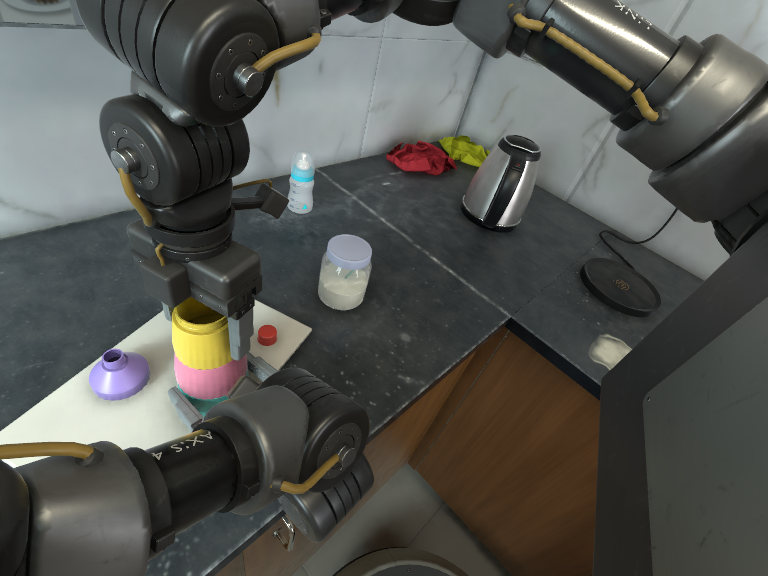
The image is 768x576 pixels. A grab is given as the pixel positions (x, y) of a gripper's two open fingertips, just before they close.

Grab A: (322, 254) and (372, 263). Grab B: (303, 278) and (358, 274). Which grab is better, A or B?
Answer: A

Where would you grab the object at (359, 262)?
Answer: [[320, 256], [374, 268]]

